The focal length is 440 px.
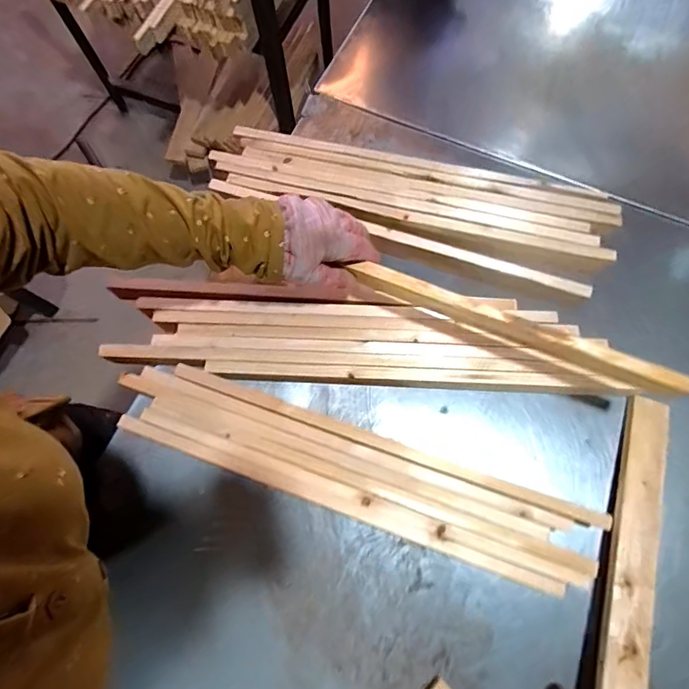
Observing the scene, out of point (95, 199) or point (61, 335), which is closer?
point (95, 199)

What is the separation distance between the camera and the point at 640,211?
560 mm

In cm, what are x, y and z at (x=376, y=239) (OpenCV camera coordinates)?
(4.0, -13.0, 54.2)

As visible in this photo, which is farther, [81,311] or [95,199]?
[81,311]

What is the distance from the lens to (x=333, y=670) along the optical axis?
45.3cm

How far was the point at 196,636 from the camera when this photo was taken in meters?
0.471

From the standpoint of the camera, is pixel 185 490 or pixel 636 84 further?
pixel 636 84

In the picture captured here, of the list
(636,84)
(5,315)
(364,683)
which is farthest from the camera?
(5,315)

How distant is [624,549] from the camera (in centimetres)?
44.6

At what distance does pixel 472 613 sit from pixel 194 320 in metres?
0.448

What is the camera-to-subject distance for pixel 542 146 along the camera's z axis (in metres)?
0.771

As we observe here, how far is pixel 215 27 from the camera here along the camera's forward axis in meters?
1.021

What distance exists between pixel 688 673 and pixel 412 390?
40.0cm

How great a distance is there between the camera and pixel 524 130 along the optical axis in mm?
761

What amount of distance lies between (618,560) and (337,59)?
75.1cm

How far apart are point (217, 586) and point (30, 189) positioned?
42.2 centimetres

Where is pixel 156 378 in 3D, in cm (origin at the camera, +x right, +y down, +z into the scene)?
(-21.6, 3.9, 50.5)

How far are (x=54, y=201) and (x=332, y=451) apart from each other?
33.7 cm

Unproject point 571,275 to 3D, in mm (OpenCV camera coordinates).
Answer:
(278, -85, 539)

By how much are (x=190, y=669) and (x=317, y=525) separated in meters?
0.192

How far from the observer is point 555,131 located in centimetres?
75.5

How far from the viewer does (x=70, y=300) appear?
1.396 m

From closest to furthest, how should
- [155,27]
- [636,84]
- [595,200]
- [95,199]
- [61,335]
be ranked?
[95,199], [595,200], [636,84], [155,27], [61,335]
